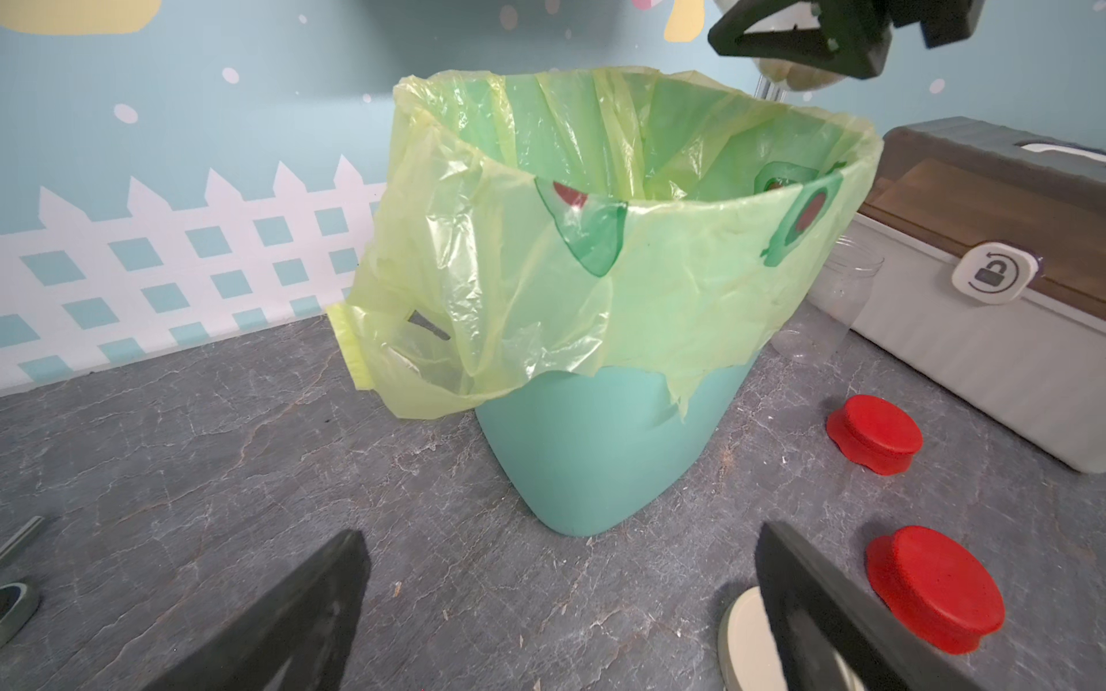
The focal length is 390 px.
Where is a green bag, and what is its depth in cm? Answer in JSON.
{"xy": [612, 217], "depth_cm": 11.5}
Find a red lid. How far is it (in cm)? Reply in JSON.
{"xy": [939, 591], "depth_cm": 25.9}
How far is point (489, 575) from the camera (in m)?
0.278
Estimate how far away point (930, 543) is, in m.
0.282
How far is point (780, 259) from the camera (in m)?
0.160
